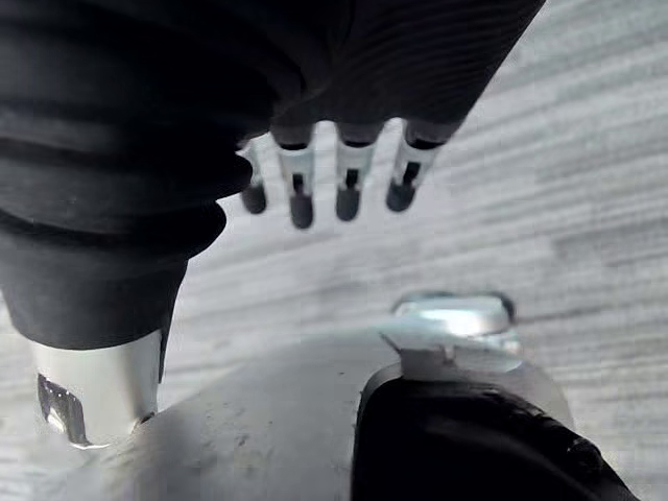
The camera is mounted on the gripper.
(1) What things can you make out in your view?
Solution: I can make out a ribbed black part with a whitish end, four dark-tipped finger-like parts, a smooth grey rounded piece, a black piece in front of it, a shiny pale part and a grey streaked surface.
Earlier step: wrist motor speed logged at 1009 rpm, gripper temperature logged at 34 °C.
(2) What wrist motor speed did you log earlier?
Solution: The wrist motor speed I logged was 1009 rpm.
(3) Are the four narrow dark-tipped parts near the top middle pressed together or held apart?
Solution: They are held apart, with gaps between them.
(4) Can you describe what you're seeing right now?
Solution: I see a close-up of black and silvery mechanical parts, including a ribbed black piece and a row of dark-tipped fingers, above a blurry grey streaked surface.
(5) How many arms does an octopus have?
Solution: An octopus has eight arms.
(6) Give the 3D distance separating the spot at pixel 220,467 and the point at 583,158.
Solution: 0.635 m
